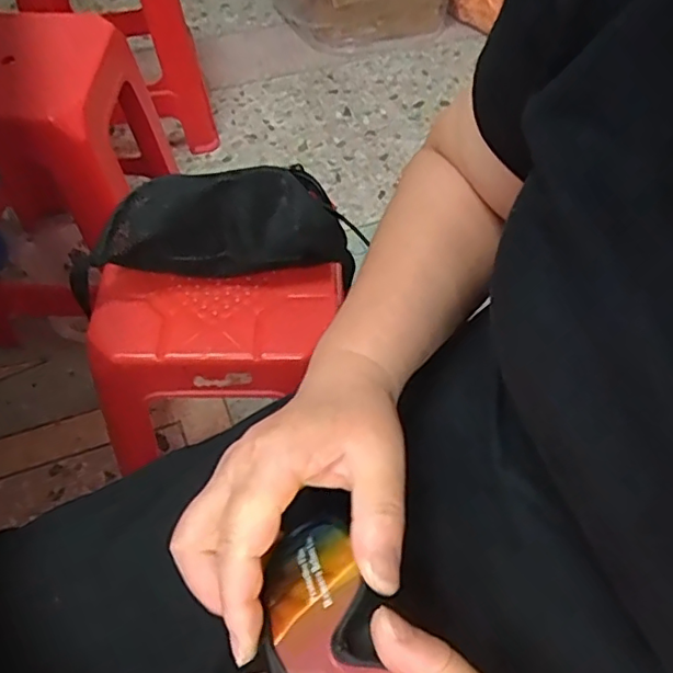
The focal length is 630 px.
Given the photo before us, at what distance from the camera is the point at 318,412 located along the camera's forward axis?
0.974ft

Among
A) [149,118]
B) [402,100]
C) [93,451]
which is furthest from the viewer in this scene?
[402,100]

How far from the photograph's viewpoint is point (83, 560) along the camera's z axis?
0.383 metres

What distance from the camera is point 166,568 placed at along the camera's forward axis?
1.284ft

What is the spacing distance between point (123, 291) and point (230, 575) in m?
0.500

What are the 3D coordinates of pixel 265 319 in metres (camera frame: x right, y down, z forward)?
(-0.076, -0.018, 0.682)

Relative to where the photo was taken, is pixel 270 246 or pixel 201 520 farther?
pixel 270 246

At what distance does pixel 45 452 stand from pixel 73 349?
181 millimetres

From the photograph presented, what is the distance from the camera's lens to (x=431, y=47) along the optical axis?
1.749 m

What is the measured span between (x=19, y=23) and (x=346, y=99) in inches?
33.82

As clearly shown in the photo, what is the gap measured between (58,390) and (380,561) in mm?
968

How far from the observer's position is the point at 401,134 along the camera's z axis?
1.516m

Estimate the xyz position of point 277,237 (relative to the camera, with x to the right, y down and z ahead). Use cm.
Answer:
(-6.2, -10.4, 66.6)

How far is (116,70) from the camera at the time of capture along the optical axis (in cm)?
95.9

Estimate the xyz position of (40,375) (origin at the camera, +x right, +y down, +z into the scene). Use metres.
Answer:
(-0.519, 0.068, 1.107)

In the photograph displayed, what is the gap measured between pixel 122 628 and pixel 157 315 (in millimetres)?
365

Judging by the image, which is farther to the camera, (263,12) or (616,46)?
(263,12)

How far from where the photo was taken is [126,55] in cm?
101.0

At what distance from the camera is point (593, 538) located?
209mm

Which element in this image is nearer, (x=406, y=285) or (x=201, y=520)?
(x=201, y=520)

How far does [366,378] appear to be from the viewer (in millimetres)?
318

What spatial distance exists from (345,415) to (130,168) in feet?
3.625

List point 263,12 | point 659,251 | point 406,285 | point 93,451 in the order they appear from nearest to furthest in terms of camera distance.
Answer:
point 659,251, point 406,285, point 93,451, point 263,12
